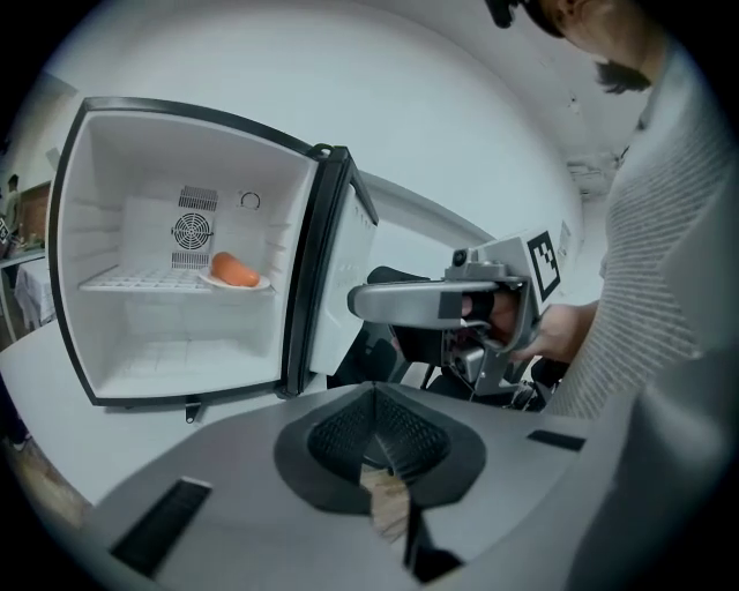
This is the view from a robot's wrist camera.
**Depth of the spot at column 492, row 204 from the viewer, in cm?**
94.5

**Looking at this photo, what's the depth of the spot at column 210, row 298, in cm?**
34.1

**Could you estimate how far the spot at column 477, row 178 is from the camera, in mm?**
850

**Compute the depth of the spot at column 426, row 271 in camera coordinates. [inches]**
42.3

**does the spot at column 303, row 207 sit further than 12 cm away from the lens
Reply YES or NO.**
YES

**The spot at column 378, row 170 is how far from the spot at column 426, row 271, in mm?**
650

